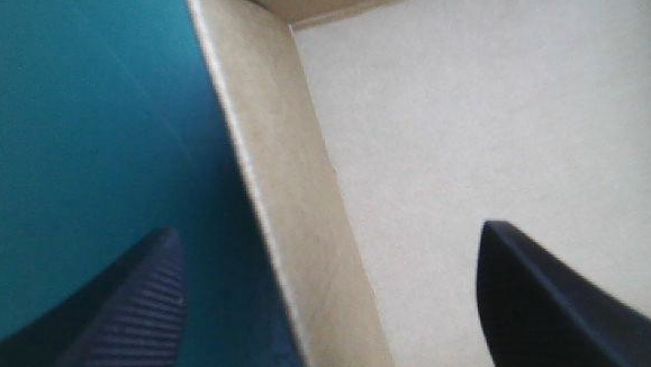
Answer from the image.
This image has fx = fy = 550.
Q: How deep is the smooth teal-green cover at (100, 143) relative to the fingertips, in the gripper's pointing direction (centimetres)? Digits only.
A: 11.5
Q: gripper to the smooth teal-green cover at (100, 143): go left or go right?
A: left
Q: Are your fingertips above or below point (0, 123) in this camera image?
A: below
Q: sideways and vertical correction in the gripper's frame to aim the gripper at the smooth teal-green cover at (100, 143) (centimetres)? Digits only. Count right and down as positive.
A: [-9.5, 2.1]
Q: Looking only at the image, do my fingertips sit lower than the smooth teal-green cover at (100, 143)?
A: yes
